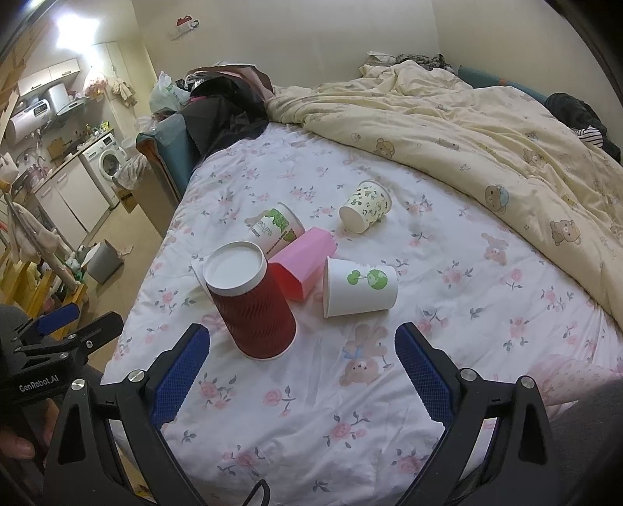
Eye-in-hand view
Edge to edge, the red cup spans 0.064 m.
